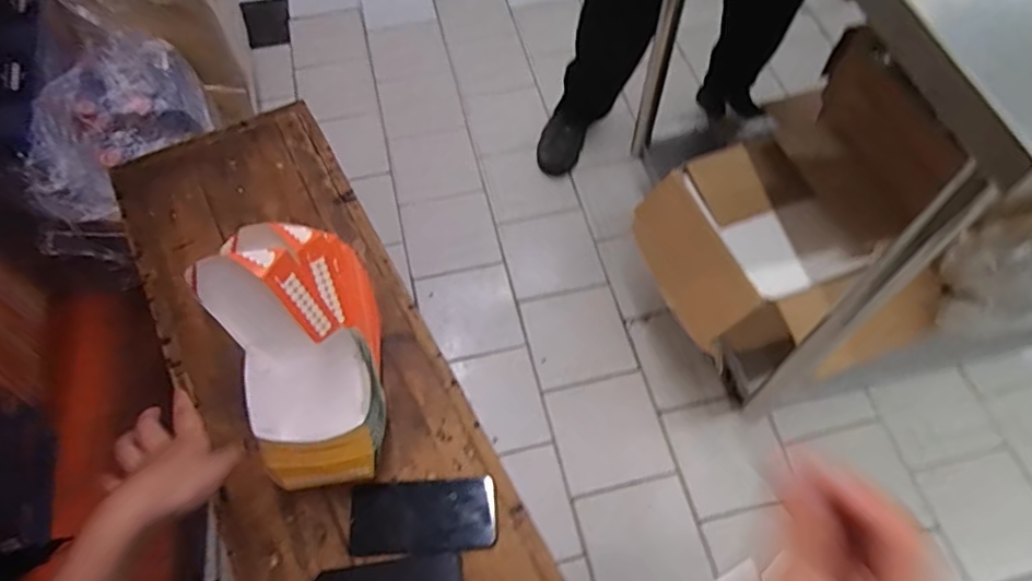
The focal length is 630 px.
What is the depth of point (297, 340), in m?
0.574
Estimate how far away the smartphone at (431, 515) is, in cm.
68.6
